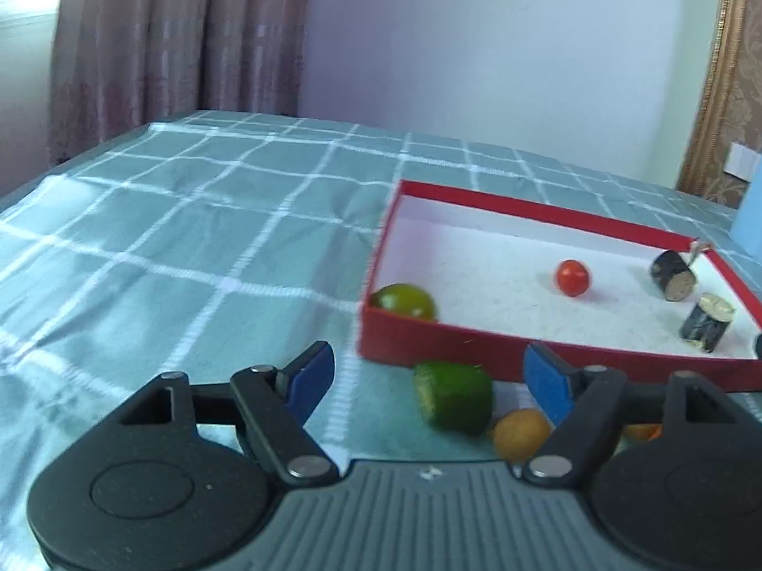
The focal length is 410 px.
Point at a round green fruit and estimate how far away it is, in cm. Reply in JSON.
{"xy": [403, 301], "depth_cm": 20.1}
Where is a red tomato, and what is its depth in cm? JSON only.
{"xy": [571, 278], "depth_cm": 28.2}
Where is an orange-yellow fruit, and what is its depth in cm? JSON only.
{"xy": [521, 435], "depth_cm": 15.2}
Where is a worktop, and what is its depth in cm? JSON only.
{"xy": [166, 258], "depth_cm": 24.1}
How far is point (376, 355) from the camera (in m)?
0.20
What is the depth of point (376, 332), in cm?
19.3
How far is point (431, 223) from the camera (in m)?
0.36
